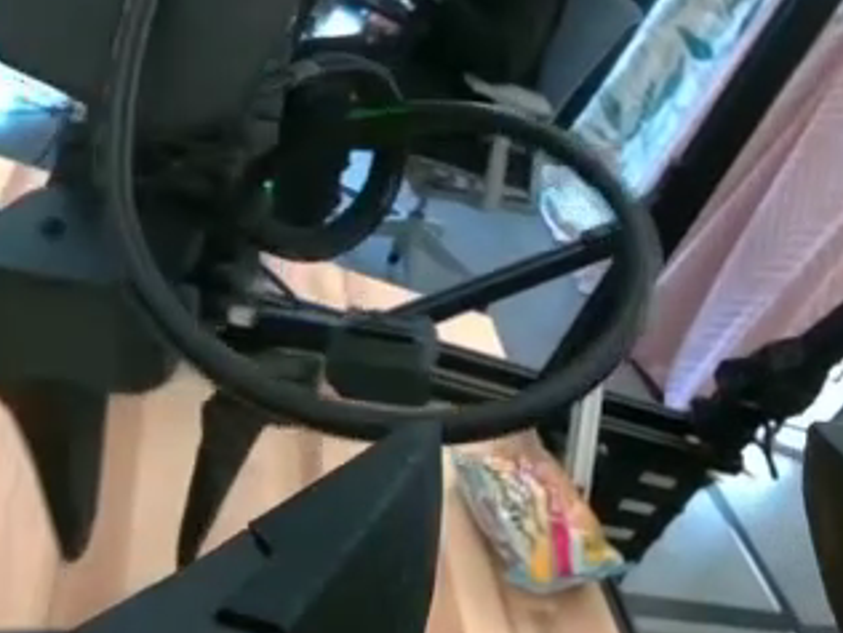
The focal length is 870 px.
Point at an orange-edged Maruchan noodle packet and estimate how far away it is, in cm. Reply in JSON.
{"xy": [532, 516], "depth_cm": 67.3}
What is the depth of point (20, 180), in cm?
73.9
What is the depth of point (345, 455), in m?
0.683
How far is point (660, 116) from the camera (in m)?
4.321
